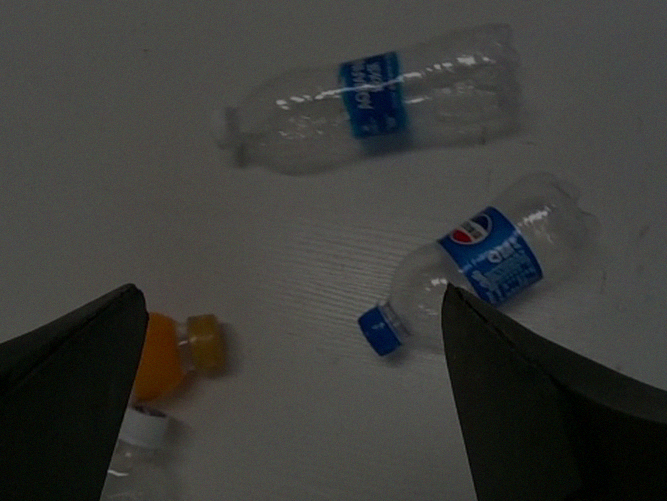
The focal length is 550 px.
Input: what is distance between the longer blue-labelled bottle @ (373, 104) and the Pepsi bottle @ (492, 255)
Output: 0.134 m
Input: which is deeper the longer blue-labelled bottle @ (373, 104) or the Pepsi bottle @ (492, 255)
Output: the longer blue-labelled bottle
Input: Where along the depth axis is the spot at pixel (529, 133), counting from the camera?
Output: 0.402 m
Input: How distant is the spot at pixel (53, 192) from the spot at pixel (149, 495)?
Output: 0.275 m
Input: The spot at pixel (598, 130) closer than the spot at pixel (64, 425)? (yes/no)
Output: no
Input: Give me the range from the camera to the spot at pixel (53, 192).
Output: 0.489 m
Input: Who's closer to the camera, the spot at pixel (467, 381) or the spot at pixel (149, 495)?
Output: the spot at pixel (467, 381)
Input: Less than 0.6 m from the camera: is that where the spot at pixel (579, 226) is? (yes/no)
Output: yes
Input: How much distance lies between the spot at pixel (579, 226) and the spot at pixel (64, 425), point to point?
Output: 0.316 m
